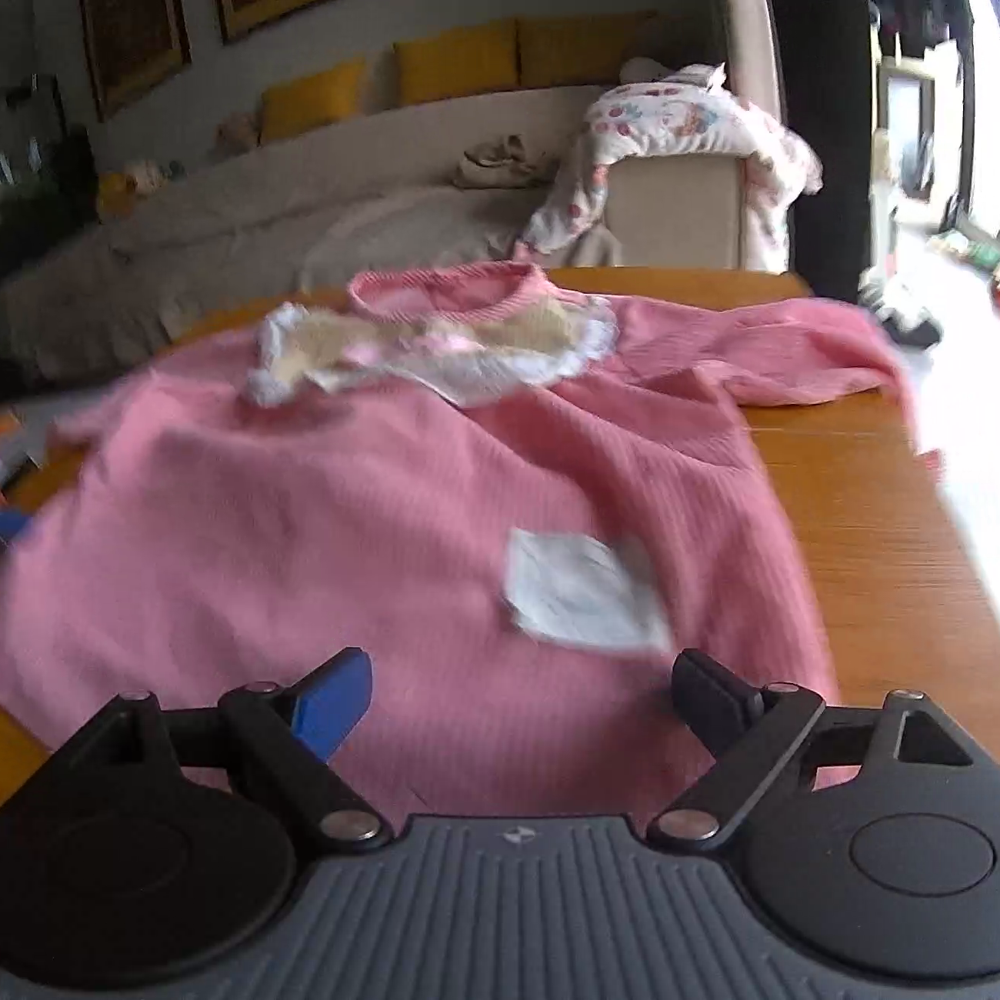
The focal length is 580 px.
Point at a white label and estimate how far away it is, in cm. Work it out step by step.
Pixel: (583, 593)
Edges: (502, 586), (659, 597)
Apparent size = sqrt((659 - 502)**2 + (597 - 586)**2) = 157 px
Physical size ~ 5.0 cm
Depth = focal length * physical size / apparent size = 580 * 5.0 / 157 = 18.5 cm
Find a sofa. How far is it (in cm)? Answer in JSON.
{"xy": [375, 208], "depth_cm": 120.5}
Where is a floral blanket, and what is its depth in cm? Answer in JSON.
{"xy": [683, 124], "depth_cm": 68.5}
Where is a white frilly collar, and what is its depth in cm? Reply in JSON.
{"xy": [437, 347], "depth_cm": 31.2}
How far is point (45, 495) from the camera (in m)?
0.305
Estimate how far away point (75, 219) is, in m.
1.741
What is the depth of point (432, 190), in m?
1.304
